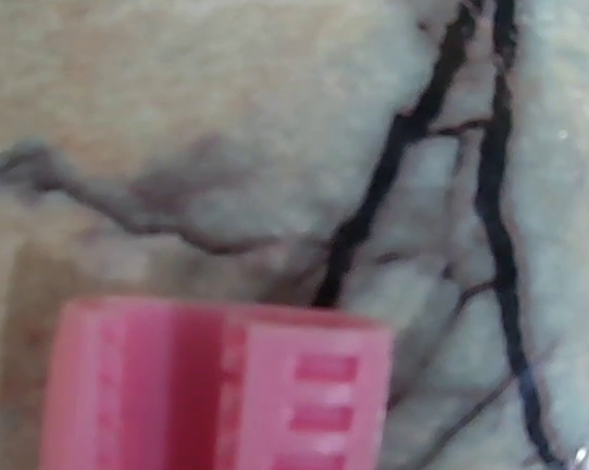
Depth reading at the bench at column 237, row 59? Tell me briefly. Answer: Somewhere near 3.2 in.
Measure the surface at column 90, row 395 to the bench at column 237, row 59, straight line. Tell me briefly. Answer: That's roughly 1.6 in.
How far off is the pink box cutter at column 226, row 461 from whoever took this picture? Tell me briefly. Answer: Estimated at 2.6 in.
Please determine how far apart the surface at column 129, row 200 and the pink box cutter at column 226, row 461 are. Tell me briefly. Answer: About 1.2 in, straight-line.
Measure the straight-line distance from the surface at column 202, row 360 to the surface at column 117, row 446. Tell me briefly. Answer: About 0.5 in.
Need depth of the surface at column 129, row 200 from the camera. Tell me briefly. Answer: Estimated at 3.1 in.
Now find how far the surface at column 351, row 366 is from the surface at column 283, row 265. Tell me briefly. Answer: Somewhere around 0.7 in.
